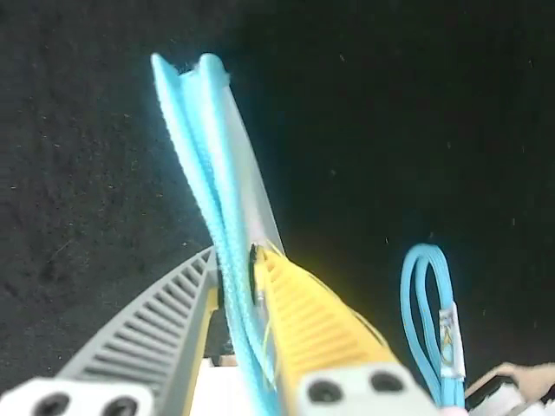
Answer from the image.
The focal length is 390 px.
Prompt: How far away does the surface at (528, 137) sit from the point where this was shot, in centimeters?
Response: 22.5cm

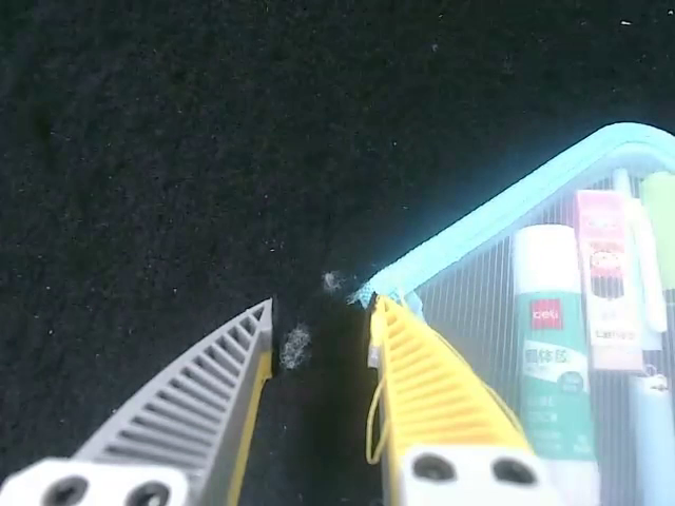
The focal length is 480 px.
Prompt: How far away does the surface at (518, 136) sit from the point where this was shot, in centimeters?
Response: 18.8cm

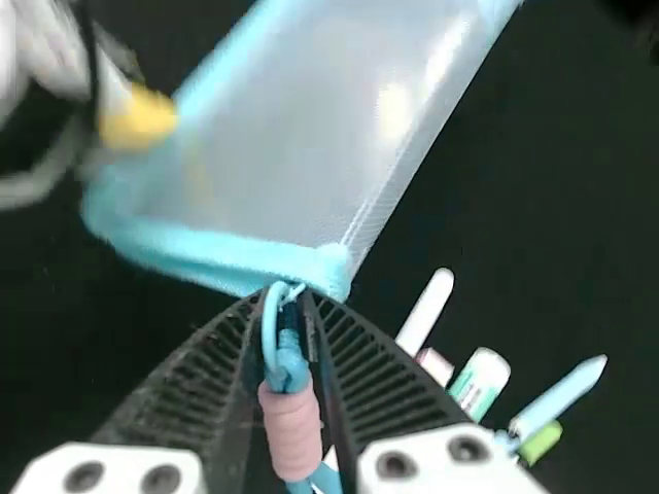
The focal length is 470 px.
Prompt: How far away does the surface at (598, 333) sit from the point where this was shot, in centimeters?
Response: 27.1cm

